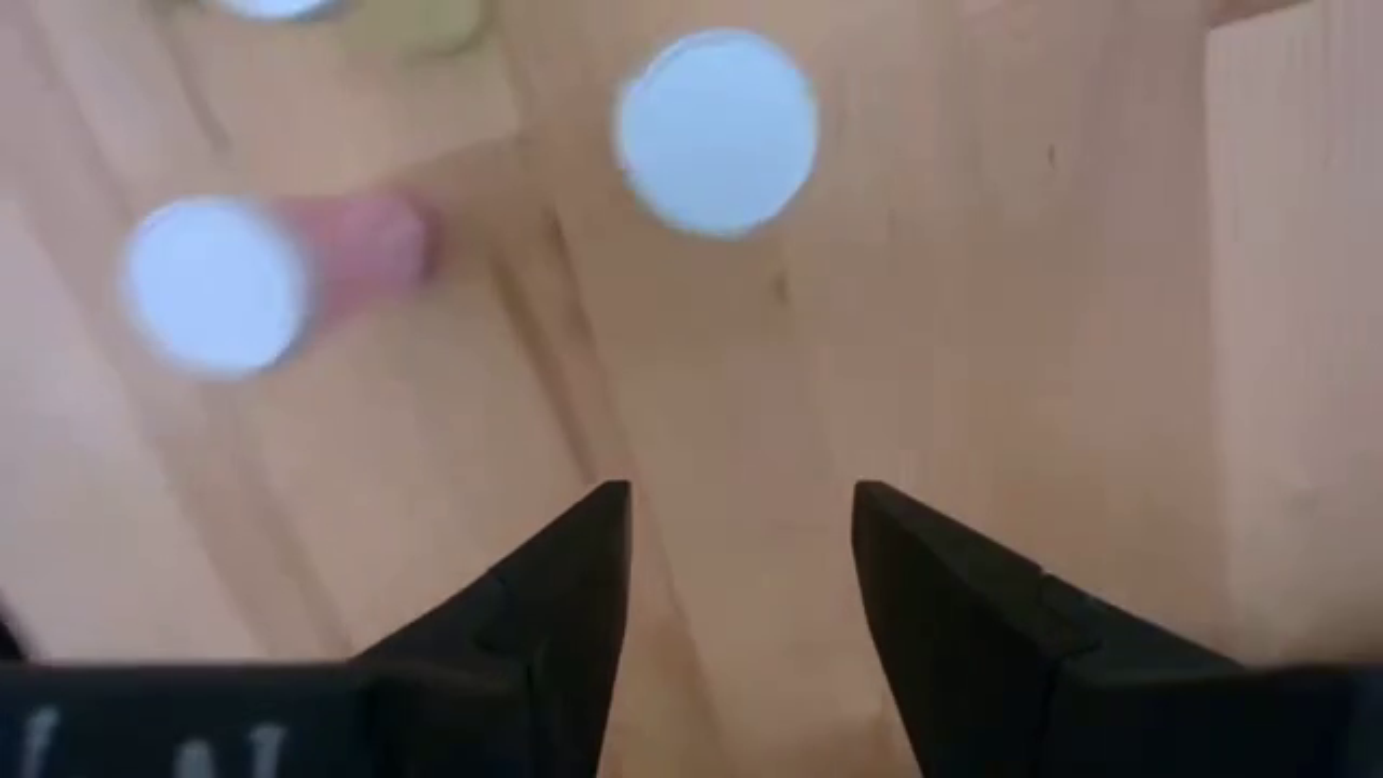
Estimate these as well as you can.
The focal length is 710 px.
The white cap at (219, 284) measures 1.0in across.
